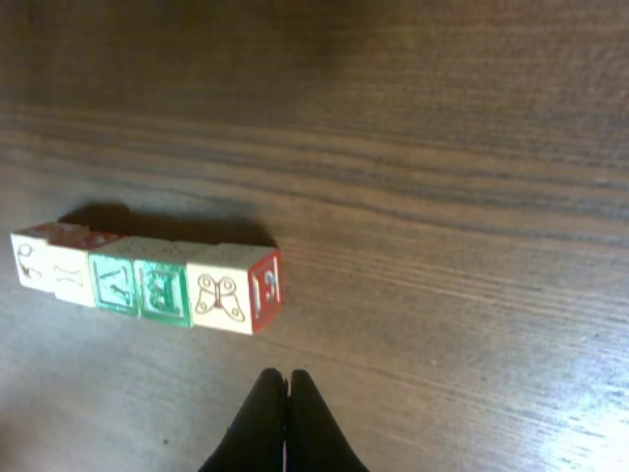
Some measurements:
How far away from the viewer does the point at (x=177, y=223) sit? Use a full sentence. The point at (x=177, y=223) lies at roughly 8.4 inches from the camera.
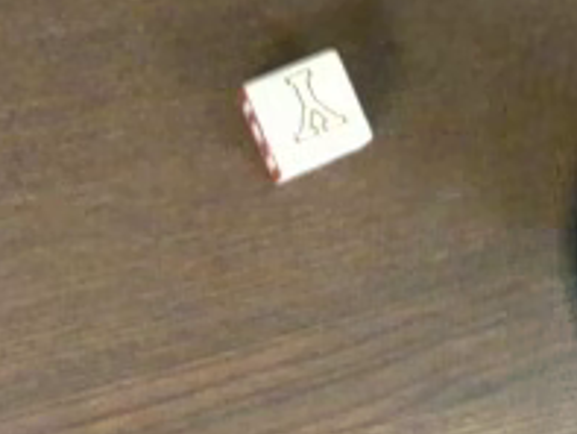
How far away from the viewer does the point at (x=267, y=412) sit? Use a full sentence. The point at (x=267, y=412) lies at roughly 12.2 inches from the camera.
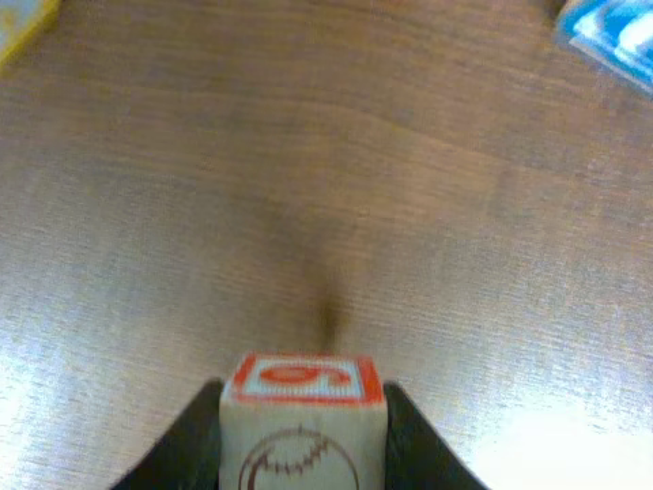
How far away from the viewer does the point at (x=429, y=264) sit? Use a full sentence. The point at (x=429, y=264) lies at roughly 4.6 inches from the camera.
